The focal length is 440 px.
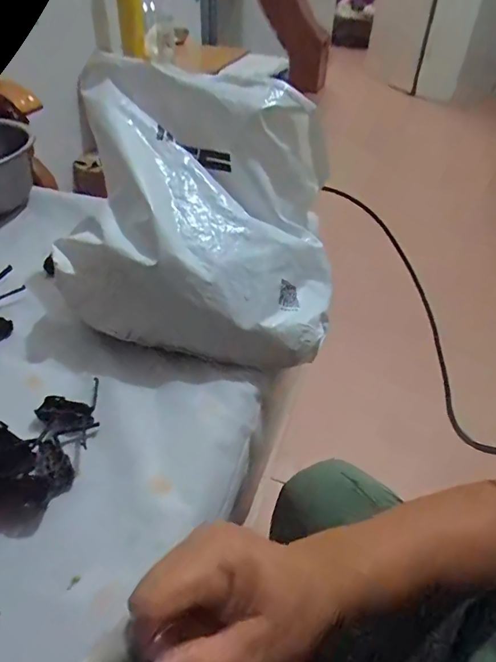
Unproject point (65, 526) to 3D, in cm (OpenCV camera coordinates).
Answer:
(-13.2, 14.1, 31.9)

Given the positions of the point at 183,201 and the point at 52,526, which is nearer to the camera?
the point at 52,526

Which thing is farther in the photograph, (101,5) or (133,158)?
(101,5)

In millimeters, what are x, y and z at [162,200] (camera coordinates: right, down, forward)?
(-81, -124, 416)

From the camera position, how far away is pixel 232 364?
0.438 meters

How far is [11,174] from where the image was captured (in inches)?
26.06

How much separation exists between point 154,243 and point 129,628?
0.297 meters

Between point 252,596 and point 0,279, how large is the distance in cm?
46.2

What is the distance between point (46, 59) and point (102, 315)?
6.448 feet

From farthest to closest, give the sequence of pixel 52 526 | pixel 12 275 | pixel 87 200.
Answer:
pixel 87 200 > pixel 12 275 > pixel 52 526

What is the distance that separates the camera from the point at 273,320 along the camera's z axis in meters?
0.429

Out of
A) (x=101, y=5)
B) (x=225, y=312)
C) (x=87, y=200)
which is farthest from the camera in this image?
(x=101, y=5)

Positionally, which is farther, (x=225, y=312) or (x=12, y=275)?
(x=12, y=275)

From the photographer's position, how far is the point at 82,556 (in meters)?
0.304

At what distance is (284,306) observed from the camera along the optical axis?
1.439 feet

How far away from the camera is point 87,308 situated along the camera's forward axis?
43.6 cm

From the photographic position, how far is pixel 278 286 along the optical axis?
440mm

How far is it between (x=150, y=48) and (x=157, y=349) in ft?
5.882

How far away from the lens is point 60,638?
0.269m

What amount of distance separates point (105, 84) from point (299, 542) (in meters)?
0.476

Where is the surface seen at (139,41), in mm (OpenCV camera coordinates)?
(-439, -1167, 1778)

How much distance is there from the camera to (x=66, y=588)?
0.289 m

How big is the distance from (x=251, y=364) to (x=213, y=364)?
0.039 meters
